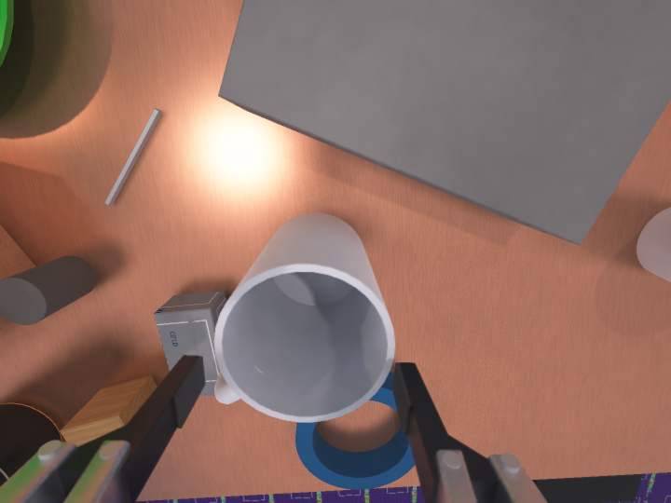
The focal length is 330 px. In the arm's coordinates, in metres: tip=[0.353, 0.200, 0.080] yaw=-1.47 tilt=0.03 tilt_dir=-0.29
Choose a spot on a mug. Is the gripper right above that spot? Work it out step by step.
Mug: at (306, 326)
Going straight down, the gripper lands at: (313, 273)
Error right in the picture ≈ -0.003 m
Error up in the picture ≈ -0.025 m
Picture right, in the arm's axes = (cos(yaw), sin(yaw)) = (cos(-1.47), sin(-1.47)) = (0.101, -0.995)
Picture up, in the arm's axes = (-sin(yaw), cos(yaw)) = (0.995, 0.101)
Move = error right · picture right + error up · picture up = -0.003 · (0.101, -0.995) + (-0.025) · (0.995, 0.101) = (-0.025, 0.000) m
Goal = tip + move = (0.353, 0.200) + (-0.025, 0.000) = (0.328, 0.200) m
Length of the move = √((-0.025)² + 0.000²) = 0.025 m
Lined up (within 0.02 m)? 0.025 ≥ 0.02, so no
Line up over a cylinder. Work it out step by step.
Cylinder: at (45, 289)
Going straight down, the gripper lands at: (313, 273)
Error right in the picture ≈ -0.159 m
Error up in the picture ≈ -0.003 m
Picture right, in the arm's axes = (cos(yaw), sin(yaw)) = (cos(-1.47), sin(-1.47)) = (0.101, -0.995)
Picture up, in the arm's axes = (-sin(yaw), cos(yaw)) = (0.995, 0.101)
Move = error right · picture right + error up · picture up = -0.159 · (0.101, -0.995) + (-0.003) · (0.995, 0.101) = (-0.019, 0.158) m
Goal = tip + move = (0.353, 0.200) + (-0.019, 0.158) = (0.334, 0.358) m
Length of the move = √((-0.019)² + 0.158²) = 0.159 m
Already lined up (within 0.02 m)? 0.159 ≥ 0.02, so no
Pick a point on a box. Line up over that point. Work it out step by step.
Box: at (192, 331)
Going straight down, the gripper lands at: (313, 273)
Error right in the picture ≈ -0.078 m
Error up in the picture ≈ -0.034 m
Picture right, in the arm's axes = (cos(yaw), sin(yaw)) = (cos(-1.47), sin(-1.47)) = (0.101, -0.995)
Picture up, in the arm's axes = (-sin(yaw), cos(yaw)) = (0.995, 0.101)
Move = error right · picture right + error up · picture up = -0.078 · (0.101, -0.995) + (-0.034) · (0.995, 0.101) = (-0.042, 0.074) m
Goal = tip + move = (0.353, 0.200) + (-0.042, 0.074) = (0.311, 0.274) m
Length of the move = √((-0.042)² + 0.074²) = 0.085 m
Already lined up (within 0.02 m)? 0.085 ≥ 0.02, so no
